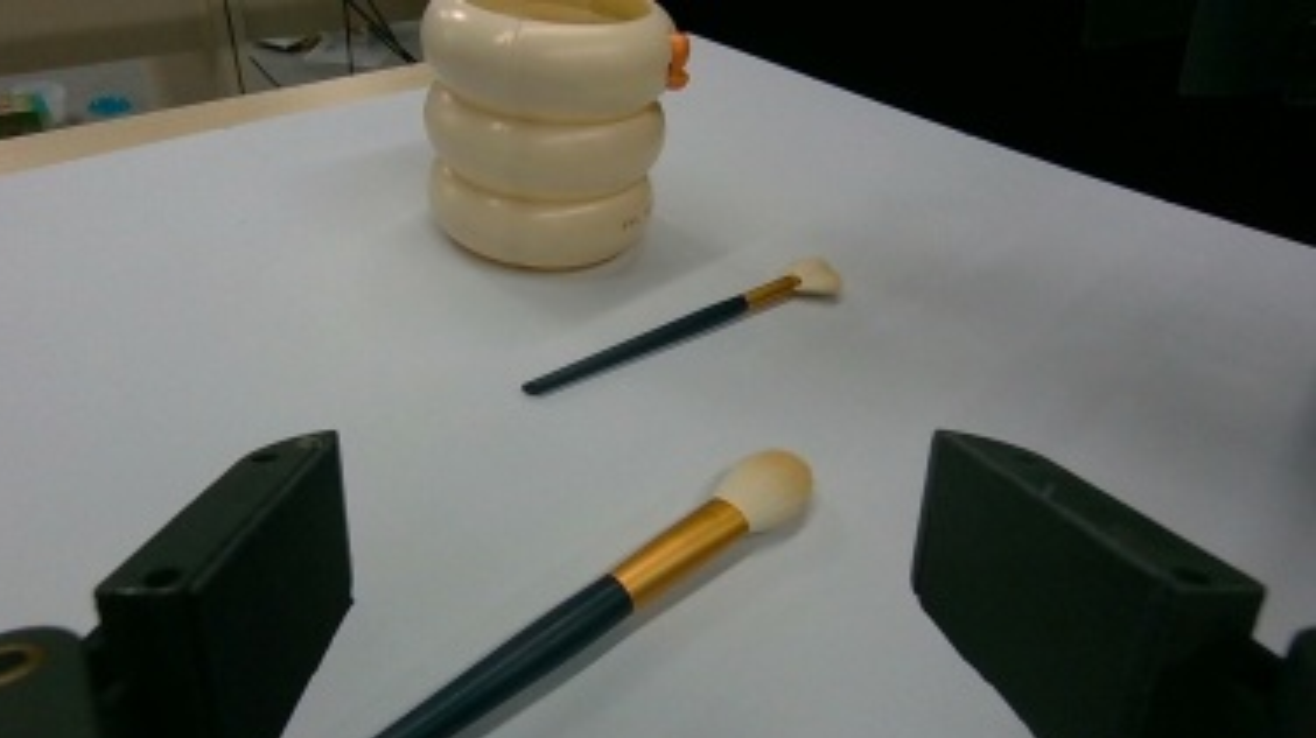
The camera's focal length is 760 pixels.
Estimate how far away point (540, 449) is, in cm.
24.8
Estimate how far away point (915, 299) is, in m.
0.347
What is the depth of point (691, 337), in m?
0.305
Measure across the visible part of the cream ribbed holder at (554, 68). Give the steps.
Actual size ≈ 9.5 cm
Opposite edges: (428, 134), (663, 134)
Apparent size = 663 - 428 = 235 px
